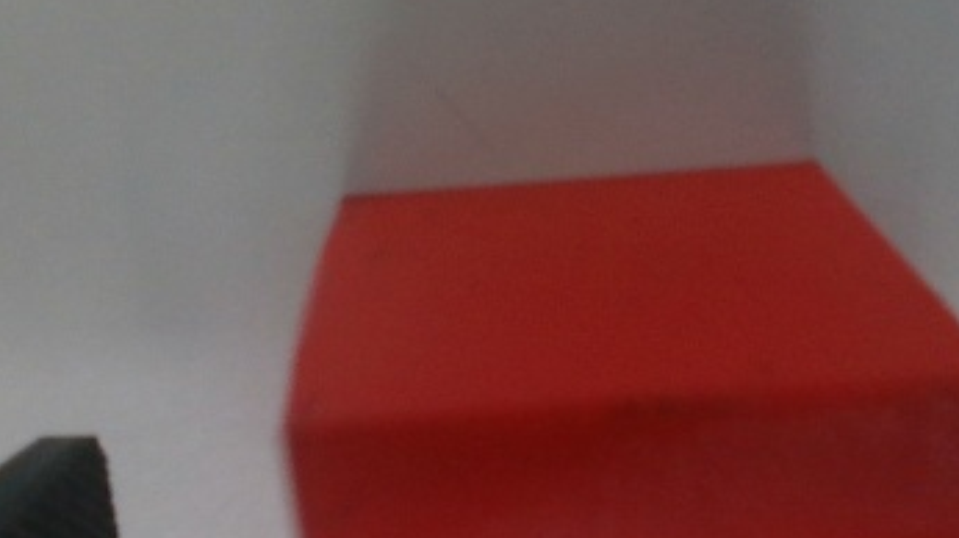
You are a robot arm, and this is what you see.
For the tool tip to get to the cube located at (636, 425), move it 6 mm right, 23 mm up and 22 mm back.
